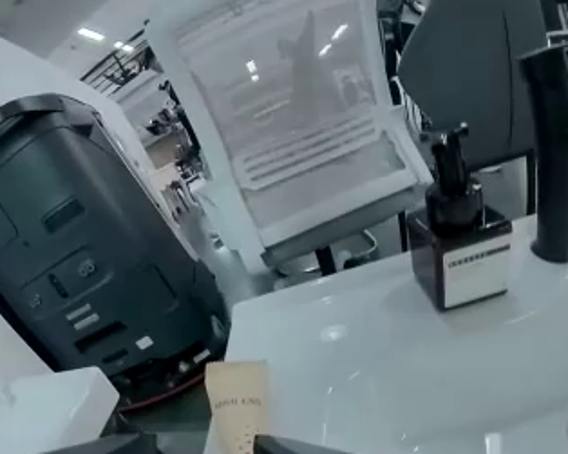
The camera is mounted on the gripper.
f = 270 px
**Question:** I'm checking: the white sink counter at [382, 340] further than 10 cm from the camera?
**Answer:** yes

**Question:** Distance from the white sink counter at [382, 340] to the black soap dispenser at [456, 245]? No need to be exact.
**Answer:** 9 cm

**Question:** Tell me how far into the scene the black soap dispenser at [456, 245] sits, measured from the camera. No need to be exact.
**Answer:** 20 cm.

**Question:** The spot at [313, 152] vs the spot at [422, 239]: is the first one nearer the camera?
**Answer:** no

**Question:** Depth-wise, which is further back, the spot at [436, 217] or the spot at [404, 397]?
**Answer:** That would be the spot at [436, 217].

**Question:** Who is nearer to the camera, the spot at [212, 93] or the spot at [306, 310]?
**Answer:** The spot at [306, 310], I think.

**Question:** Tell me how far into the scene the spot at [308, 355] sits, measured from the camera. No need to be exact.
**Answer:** Maybe 22 cm.

